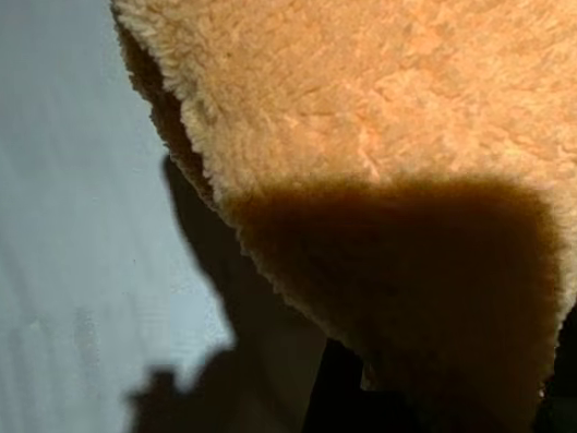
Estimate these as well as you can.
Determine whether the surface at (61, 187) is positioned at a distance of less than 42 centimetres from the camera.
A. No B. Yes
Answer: B
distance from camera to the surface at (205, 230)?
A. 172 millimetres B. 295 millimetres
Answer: B
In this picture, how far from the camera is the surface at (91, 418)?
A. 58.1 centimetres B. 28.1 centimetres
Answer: B
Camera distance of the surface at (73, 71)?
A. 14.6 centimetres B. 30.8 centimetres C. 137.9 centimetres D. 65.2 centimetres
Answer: B
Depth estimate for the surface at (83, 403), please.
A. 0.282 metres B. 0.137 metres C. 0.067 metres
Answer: A
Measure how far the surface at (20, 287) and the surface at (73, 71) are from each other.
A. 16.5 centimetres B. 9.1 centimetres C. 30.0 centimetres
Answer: B
